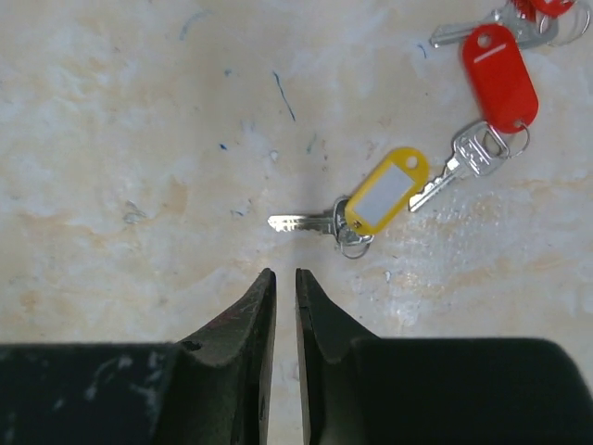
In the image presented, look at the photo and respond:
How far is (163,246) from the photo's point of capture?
19.6 centimetres

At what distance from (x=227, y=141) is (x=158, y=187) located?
1.75 inches

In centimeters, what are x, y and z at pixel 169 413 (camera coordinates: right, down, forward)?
(-1.1, 1.7, 3.2)

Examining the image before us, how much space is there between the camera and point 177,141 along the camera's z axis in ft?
0.60

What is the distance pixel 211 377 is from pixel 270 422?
197 mm

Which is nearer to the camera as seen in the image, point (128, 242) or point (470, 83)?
point (470, 83)

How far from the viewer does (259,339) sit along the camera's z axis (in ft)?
0.27

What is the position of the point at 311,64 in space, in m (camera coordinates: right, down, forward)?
(0.007, -0.075, 0.169)

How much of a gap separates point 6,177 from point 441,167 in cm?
22.9

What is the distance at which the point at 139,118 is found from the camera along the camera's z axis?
0.18 metres

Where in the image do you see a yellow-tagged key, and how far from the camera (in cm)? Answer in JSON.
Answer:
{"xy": [384, 190], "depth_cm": 17.8}

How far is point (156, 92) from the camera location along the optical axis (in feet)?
0.58

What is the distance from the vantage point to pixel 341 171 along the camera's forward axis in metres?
0.18

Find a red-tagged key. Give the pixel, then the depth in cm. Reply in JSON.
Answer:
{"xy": [500, 75], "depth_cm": 15.8}

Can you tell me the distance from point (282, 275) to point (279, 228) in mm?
26

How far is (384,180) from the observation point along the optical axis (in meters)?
0.18

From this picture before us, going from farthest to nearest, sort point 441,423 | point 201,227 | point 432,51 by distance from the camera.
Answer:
point 201,227 > point 432,51 > point 441,423

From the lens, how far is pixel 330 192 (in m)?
0.18
